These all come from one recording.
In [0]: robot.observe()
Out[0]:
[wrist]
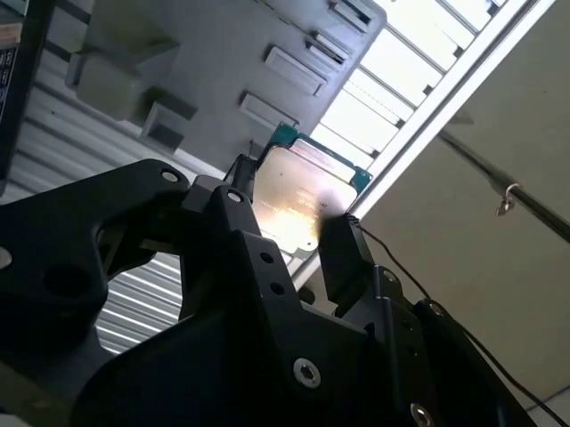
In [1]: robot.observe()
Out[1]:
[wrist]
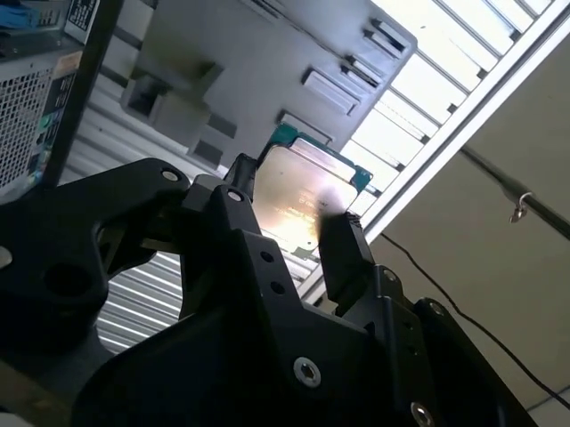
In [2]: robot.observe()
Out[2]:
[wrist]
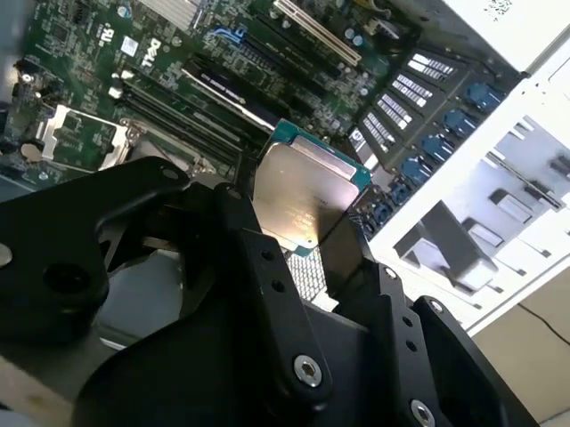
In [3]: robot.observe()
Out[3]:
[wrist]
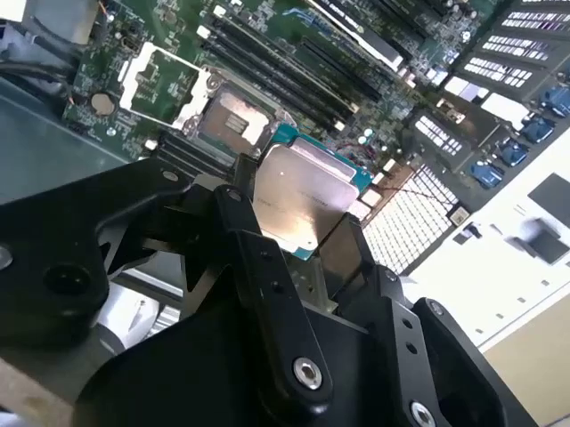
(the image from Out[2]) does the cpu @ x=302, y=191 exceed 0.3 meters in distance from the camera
Nope
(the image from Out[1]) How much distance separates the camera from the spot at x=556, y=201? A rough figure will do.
Approx. 1.38 meters
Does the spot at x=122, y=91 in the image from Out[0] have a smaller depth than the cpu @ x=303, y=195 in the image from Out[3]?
Nope
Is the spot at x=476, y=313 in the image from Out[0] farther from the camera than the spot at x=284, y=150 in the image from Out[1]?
Yep
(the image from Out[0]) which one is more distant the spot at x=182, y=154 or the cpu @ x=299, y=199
The spot at x=182, y=154
